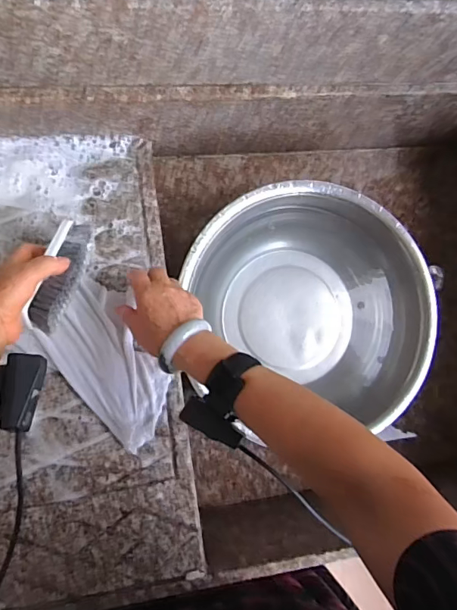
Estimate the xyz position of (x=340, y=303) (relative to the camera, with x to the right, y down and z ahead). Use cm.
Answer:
(17.5, -0.2, 71.0)

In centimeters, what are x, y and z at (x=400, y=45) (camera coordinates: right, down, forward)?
(18.5, -27.8, 49.1)

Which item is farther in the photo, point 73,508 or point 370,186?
point 370,186

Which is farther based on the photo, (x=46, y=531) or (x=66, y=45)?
(x=46, y=531)

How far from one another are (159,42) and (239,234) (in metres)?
0.268

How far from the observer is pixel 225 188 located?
73.9 cm

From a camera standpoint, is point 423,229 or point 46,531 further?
point 423,229

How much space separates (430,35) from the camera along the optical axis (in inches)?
18.80

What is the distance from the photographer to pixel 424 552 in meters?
0.294

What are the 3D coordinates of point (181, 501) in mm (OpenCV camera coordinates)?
(-54, 230, 527)

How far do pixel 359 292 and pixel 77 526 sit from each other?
500 millimetres

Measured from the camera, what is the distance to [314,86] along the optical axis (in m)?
0.552

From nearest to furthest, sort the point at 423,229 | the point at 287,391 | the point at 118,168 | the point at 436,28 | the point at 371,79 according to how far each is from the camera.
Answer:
1. the point at 287,391
2. the point at 436,28
3. the point at 371,79
4. the point at 118,168
5. the point at 423,229

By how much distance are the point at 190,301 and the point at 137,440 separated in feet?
0.572

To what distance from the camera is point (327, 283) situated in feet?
2.317

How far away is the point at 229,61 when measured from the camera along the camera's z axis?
1.610 feet

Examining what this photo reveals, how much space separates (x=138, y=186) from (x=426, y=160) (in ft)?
1.623

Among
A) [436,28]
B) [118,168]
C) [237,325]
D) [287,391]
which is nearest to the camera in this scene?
[287,391]

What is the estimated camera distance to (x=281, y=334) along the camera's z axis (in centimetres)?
71.4

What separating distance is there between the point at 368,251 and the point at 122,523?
1.625ft

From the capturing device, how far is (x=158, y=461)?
0.538 meters

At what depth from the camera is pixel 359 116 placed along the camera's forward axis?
649 mm

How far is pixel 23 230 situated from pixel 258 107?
34.4cm
